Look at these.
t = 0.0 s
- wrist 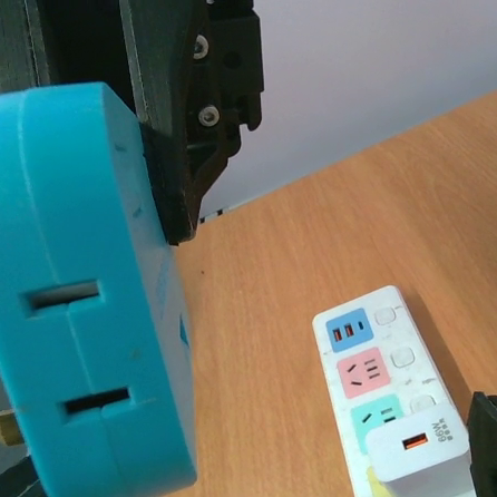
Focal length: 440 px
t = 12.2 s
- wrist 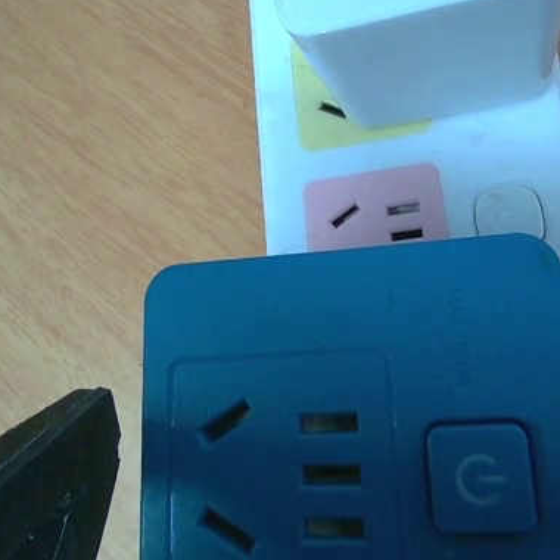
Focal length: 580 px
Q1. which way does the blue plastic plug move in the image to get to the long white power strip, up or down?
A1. up

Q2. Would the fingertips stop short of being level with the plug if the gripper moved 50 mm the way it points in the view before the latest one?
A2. Yes.

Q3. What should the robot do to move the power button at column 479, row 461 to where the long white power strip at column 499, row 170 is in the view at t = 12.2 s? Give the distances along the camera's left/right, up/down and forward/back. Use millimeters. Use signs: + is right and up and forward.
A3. (17, 40, 51)

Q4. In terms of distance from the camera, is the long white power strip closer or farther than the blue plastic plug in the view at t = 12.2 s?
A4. farther

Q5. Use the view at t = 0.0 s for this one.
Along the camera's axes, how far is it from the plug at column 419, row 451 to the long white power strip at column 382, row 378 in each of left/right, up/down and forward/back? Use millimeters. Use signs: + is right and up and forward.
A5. (-2, 12, 95)

